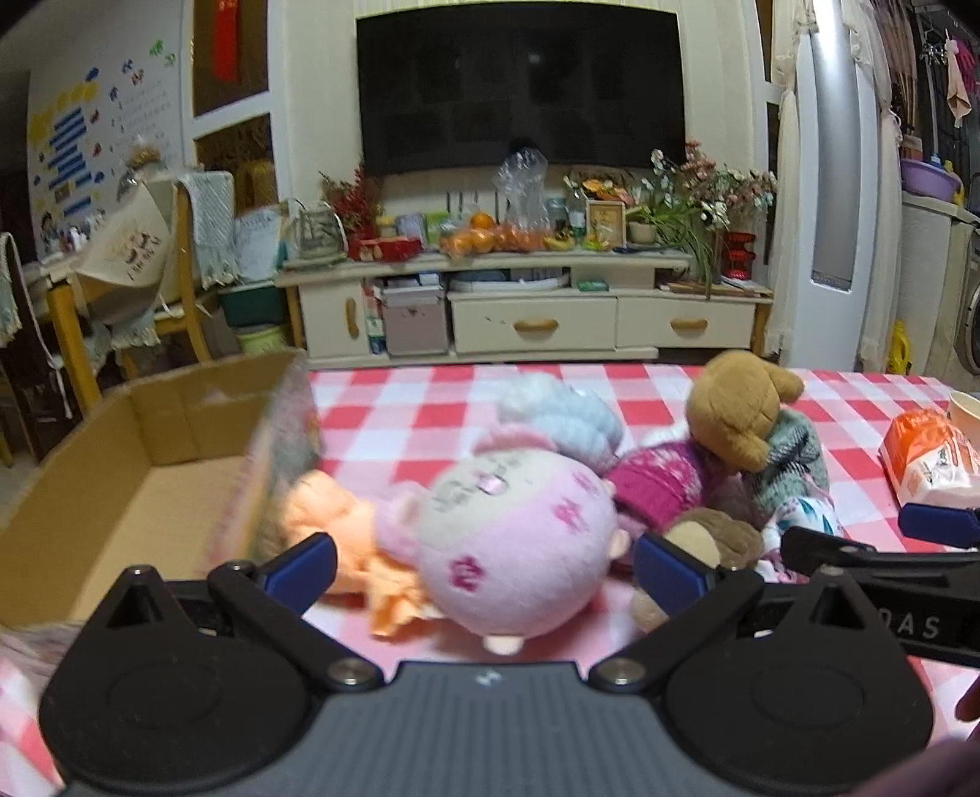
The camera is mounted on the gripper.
Operator: Planning a pinch grasp on the pink plush mouse: how wide is it?
Robot: 98 mm.
Operator: Looking at this photo, what's the depth of the cardboard box?
Robot: 368 mm.
